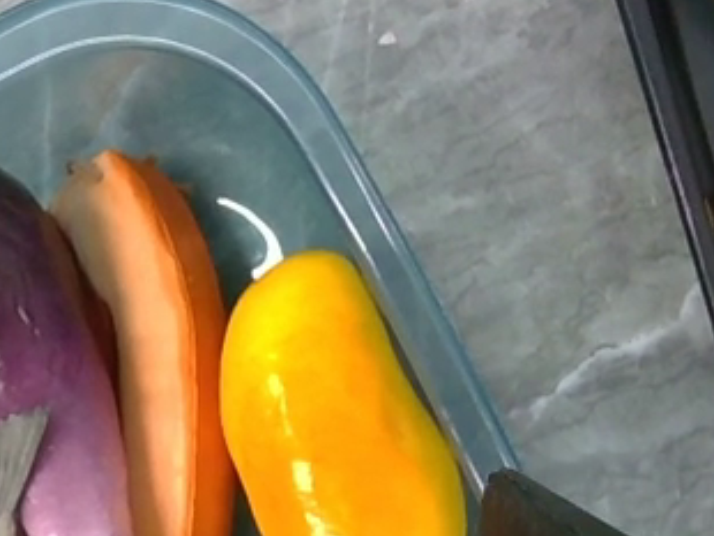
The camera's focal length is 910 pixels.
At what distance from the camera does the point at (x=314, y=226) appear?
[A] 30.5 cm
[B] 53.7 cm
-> A
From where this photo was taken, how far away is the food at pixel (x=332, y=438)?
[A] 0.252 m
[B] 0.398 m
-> A
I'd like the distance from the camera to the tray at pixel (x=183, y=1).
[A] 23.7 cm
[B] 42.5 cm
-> A
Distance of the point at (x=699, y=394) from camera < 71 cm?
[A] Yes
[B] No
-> A
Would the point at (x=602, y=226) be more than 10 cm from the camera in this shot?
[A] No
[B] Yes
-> B
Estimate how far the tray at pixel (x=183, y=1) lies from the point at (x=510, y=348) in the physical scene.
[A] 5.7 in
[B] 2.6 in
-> A
